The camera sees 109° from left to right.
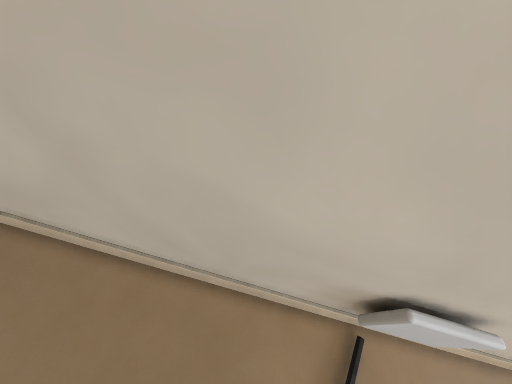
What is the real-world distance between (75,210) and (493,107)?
623mm

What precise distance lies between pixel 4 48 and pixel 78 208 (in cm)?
32.5

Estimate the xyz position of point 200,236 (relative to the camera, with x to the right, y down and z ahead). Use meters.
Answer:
(-0.111, 0.089, 0.369)

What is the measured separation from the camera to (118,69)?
0.15 metres

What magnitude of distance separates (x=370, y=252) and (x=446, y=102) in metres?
0.23

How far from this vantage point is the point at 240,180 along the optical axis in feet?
0.72

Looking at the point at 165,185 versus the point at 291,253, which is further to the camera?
the point at 291,253

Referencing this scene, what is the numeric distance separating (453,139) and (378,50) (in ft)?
0.30

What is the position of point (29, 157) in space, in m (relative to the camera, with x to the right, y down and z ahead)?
(-0.342, -0.052, 0.278)

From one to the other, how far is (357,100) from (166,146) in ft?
0.61

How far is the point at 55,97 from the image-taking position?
184 millimetres

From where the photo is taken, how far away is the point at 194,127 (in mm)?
177

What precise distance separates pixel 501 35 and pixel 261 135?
5.73 inches

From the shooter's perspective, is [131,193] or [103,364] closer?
[131,193]

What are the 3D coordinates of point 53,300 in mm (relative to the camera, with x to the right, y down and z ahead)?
(-550, 295, 500)

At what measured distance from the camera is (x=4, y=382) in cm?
40.4

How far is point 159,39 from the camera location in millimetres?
128

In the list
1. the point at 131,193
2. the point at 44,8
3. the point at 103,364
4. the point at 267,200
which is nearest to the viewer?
the point at 44,8

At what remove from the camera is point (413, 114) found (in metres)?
0.13

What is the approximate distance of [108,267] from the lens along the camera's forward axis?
574mm

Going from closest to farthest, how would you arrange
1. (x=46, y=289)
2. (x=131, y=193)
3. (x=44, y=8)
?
1. (x=44, y=8)
2. (x=131, y=193)
3. (x=46, y=289)

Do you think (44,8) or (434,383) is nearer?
(44,8)

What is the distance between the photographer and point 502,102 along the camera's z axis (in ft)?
0.38
